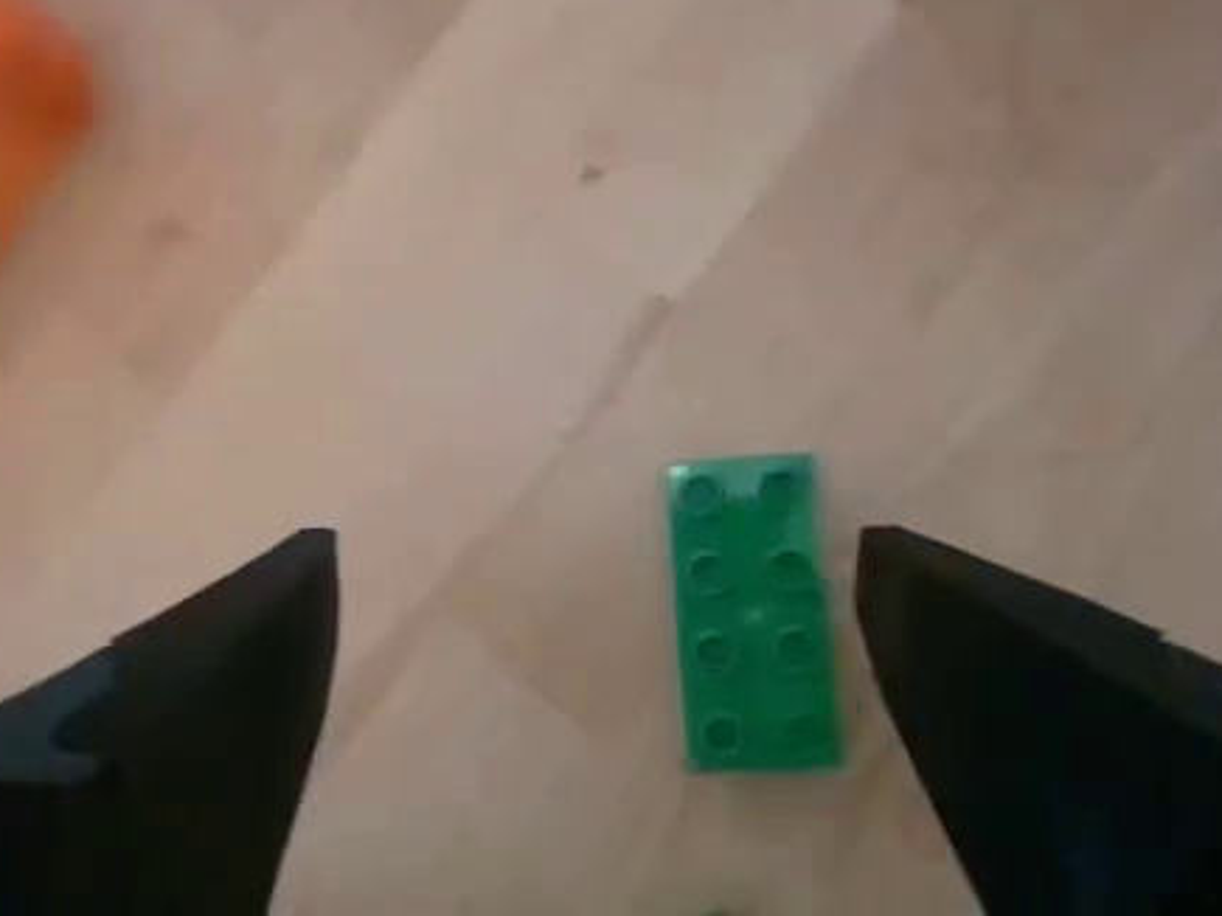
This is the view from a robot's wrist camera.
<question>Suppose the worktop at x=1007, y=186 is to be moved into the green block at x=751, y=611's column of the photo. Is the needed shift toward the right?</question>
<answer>No.</answer>
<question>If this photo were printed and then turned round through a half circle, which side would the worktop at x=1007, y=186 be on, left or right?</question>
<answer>Left.</answer>
